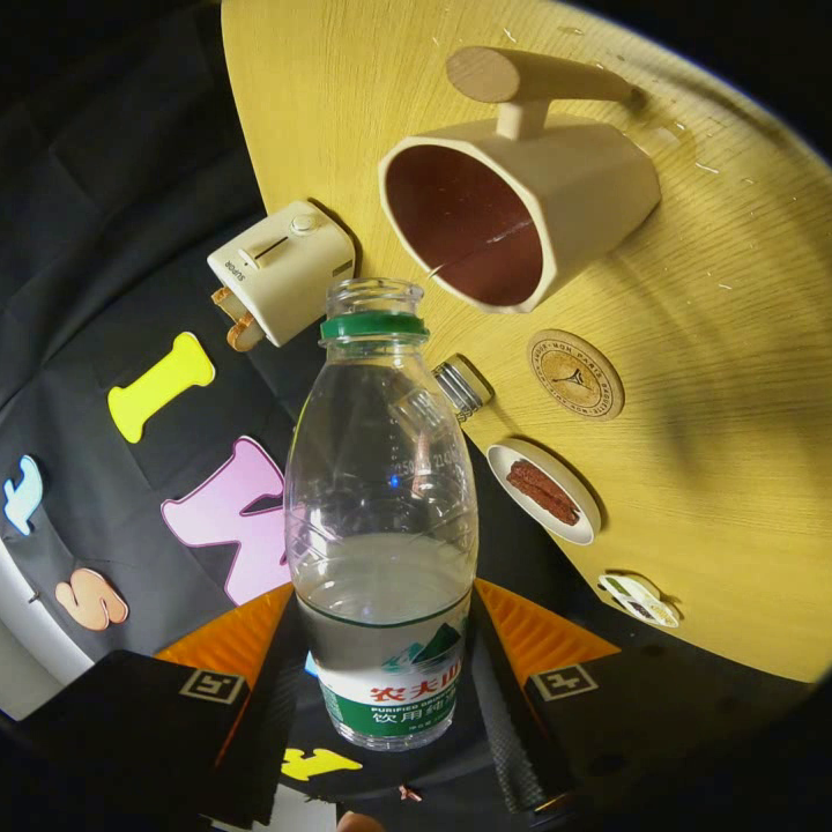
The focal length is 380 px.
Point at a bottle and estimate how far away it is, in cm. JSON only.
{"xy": [378, 477], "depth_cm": 9.6}
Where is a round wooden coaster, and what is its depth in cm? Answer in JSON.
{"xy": [573, 371], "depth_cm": 27.9}
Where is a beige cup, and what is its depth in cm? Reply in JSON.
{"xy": [552, 198], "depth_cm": 8.2}
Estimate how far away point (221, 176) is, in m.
0.63
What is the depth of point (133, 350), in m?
0.70
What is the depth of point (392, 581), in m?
0.10
